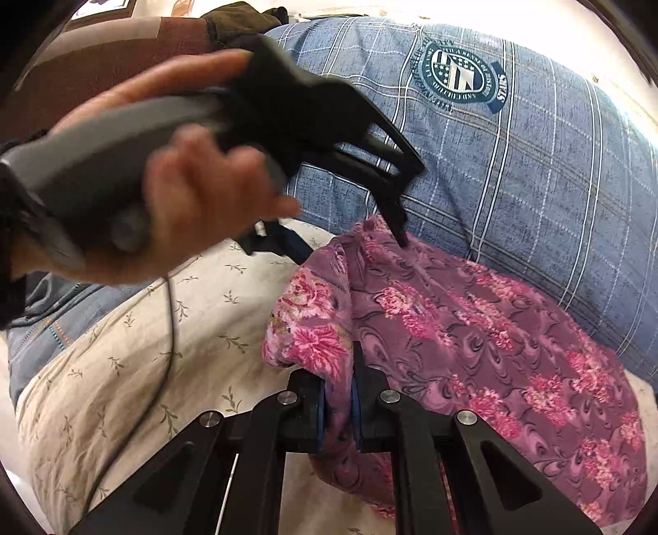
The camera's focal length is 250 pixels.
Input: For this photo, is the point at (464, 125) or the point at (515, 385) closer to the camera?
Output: The point at (515, 385).
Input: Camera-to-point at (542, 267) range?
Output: 9.4in.
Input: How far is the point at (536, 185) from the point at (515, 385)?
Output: 9.8in.
